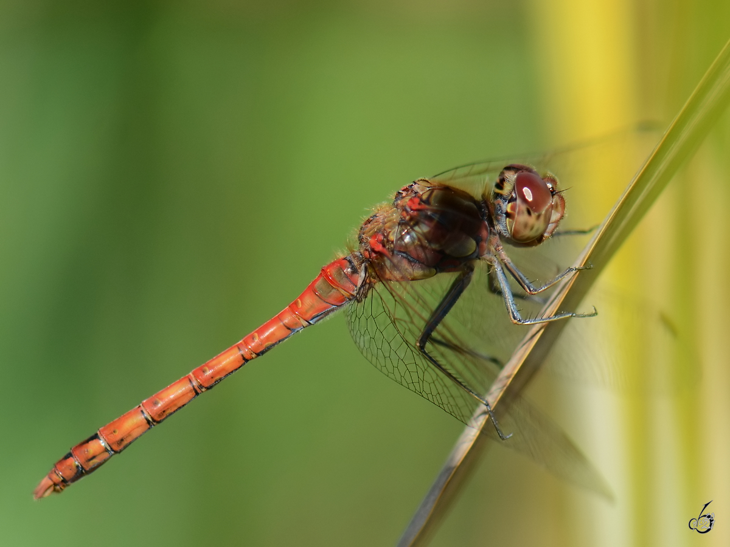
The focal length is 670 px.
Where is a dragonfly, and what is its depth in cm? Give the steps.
Location: (406, 302)
Endpoints: (33, 495), (563, 214)
Size in pixels = √((563 − 33)² + (495 − 214)²) = 600 px
Actual size ≈ 3.8 cm
Distance = focal length × actual size / size in pixels = 670 × 3.8 / 600 = 4.2 cm
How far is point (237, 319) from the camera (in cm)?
4.6
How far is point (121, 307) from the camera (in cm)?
4.3
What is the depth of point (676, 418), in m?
0.032
